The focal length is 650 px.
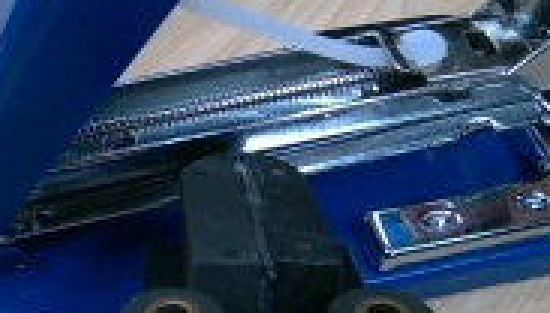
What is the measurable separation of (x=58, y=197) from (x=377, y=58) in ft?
0.190

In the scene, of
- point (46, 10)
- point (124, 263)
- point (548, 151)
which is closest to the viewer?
point (46, 10)

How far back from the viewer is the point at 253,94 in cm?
10.8

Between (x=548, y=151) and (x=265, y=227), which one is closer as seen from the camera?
(x=265, y=227)

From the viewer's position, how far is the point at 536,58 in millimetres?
116

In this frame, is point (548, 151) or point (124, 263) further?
point (548, 151)

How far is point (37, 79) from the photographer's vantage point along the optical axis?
0.072m

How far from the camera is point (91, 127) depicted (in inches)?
3.93

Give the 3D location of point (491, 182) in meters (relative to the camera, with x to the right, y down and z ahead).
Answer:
(0.039, 0.005, 0.127)

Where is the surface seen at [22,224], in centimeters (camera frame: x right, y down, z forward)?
(-4.0, 1.1, 9.8)

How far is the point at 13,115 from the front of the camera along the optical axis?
7.5 centimetres

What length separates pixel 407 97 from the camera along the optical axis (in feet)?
0.379

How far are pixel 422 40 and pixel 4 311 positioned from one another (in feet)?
0.277

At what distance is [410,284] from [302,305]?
4.8 cm

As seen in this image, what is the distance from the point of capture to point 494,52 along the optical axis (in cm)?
11.9

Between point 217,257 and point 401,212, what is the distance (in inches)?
2.03

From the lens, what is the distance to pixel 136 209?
103 mm

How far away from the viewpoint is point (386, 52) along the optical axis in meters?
0.117

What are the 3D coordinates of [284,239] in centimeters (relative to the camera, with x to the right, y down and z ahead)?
(0.1, 1.0, 7.7)

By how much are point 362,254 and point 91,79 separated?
5.9 centimetres

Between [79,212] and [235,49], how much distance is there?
71 mm

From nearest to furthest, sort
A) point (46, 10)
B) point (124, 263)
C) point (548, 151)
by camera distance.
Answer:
point (46, 10), point (124, 263), point (548, 151)

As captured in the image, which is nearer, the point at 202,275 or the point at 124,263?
the point at 202,275
